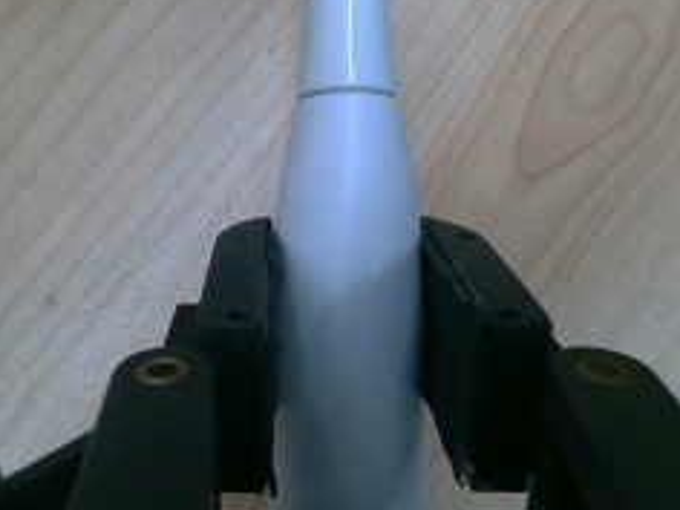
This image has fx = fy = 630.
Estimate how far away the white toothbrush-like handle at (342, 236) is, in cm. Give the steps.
Actual span: about 2.1 cm
Edge pixels: (278, 236), (419, 236)
Apparent span = 419 - 278 = 141 px
Depth = focal length * actual span / apparent span = 630 * 2.1 / 141 = 9.4 cm
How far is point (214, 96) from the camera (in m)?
0.133
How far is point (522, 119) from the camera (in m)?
0.134
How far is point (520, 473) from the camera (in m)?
0.078
